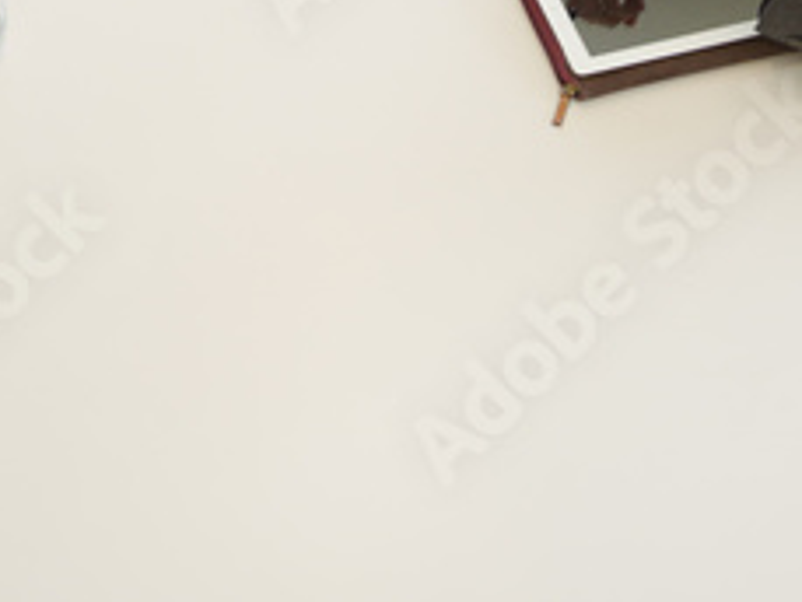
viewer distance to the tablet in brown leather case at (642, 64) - 1920 mm.
